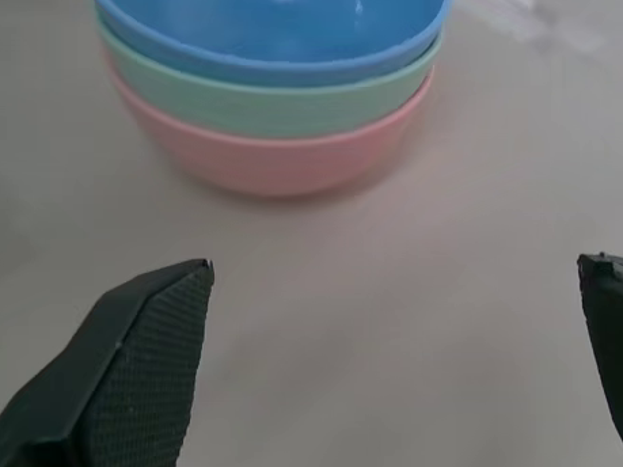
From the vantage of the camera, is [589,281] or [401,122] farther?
[401,122]

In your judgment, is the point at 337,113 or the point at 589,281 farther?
the point at 337,113

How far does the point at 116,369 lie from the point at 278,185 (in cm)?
15.6

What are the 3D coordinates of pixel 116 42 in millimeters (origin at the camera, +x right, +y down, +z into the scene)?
(-68, -67, 188)

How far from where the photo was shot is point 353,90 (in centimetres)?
18.3

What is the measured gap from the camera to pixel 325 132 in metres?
0.20

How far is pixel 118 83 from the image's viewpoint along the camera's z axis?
8.03 inches

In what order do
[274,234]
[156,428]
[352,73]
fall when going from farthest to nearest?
[274,234]
[352,73]
[156,428]

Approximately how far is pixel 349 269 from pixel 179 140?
0.09 m

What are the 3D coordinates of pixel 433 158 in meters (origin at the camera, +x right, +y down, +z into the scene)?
(0.064, -0.039, 0.275)

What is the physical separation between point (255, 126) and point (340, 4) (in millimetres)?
115

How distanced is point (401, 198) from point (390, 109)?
0.06m

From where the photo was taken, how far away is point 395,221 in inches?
9.78

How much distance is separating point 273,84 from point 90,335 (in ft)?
0.41

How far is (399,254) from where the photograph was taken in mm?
237

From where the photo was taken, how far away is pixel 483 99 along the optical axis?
1.006ft

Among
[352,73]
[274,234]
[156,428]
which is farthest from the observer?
[274,234]

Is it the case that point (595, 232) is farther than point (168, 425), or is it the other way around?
point (595, 232)

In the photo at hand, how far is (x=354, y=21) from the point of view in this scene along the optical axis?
26.4cm

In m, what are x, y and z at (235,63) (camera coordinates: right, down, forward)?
(-0.024, -0.055, 0.172)

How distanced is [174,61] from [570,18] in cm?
31.9

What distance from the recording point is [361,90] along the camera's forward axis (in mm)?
185

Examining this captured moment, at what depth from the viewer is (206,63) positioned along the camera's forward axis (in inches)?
6.87
